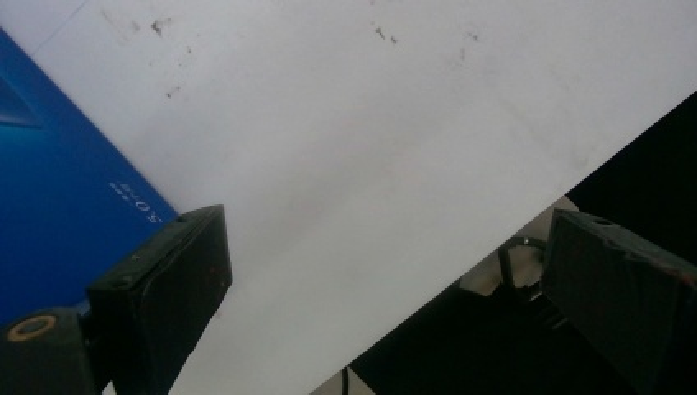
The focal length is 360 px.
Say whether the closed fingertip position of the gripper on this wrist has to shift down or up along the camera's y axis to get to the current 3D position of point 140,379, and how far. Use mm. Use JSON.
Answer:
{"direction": "down", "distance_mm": 24}

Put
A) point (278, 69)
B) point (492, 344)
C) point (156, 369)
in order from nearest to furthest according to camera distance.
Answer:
1. point (156, 369)
2. point (278, 69)
3. point (492, 344)

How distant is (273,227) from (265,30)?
0.426ft

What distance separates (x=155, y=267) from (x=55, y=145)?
18.1 centimetres

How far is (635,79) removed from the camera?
245 mm

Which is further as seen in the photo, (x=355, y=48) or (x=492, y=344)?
(x=492, y=344)

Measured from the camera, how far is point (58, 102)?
21.7 centimetres

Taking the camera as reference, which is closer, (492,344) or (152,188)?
(152,188)

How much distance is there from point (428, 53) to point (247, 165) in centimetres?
14.1

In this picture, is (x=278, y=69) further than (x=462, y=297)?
No

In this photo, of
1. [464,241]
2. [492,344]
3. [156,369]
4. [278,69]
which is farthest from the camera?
[492,344]

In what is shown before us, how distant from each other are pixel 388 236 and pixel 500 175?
0.089 meters

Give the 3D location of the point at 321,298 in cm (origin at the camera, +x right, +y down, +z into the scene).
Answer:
(-2.0, 7.1, 25.5)

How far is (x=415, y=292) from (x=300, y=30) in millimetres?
195

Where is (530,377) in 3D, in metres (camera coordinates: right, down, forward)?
(0.215, 0.213, 0.422)

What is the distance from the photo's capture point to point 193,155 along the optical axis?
23.7 cm

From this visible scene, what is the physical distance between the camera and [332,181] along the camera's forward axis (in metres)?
0.244

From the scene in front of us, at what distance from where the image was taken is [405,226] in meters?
0.251

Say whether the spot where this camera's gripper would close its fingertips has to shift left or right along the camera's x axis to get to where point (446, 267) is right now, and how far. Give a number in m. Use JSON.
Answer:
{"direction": "right", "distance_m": 0.060}

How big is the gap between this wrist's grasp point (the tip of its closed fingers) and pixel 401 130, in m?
0.141

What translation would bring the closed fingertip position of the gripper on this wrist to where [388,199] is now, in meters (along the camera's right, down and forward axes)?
(0.018, -0.006, 0.134)

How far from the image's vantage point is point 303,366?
26.2cm

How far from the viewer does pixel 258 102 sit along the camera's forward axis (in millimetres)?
234

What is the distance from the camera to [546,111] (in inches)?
9.64

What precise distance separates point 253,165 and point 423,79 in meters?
0.127

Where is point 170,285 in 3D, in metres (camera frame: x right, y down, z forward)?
(-0.034, 0.017, 0.068)

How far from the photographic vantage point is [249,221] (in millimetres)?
245
